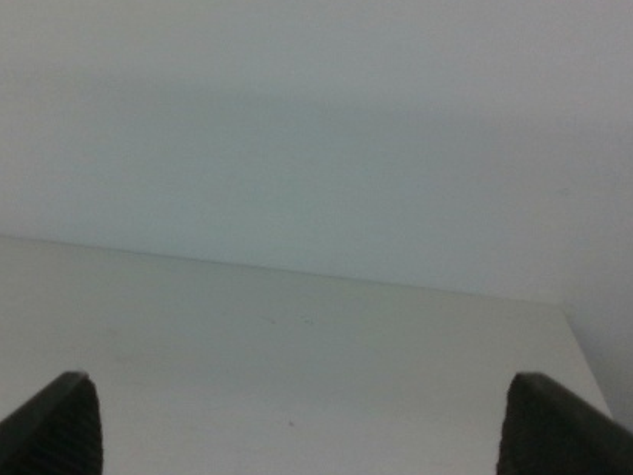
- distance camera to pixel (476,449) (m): 0.48
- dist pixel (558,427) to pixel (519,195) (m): 0.55
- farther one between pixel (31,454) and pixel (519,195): pixel (519,195)
